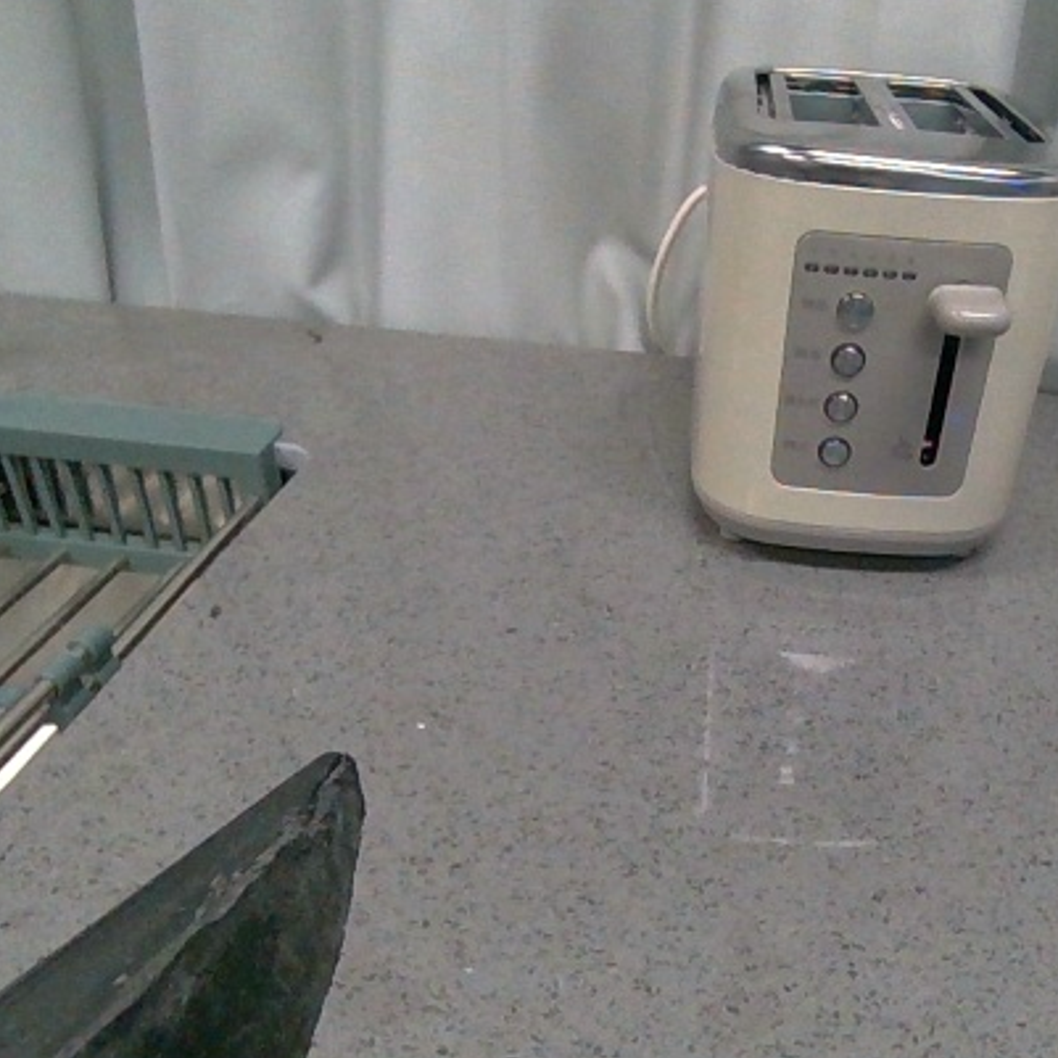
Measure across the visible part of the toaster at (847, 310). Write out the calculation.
Real span ≈ 14.4 cm
Opposite edges: (702, 299), (1052, 327)
Span in the image = sqrt((1052 - 702)^2 + (327 - 299)^2) = 351 px
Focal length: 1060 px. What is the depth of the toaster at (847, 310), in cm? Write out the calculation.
Depth = focal length * real span / span in the image = 1060 * 14.4 / 351 = 43.5 cm
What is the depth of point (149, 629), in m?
0.451
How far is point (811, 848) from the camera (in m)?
0.347
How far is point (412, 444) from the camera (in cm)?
58.7
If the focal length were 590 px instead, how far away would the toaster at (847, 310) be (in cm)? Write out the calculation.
Depth = focal length * real span / span in the image = 590 * 14.4 / 351 = 24.2 cm
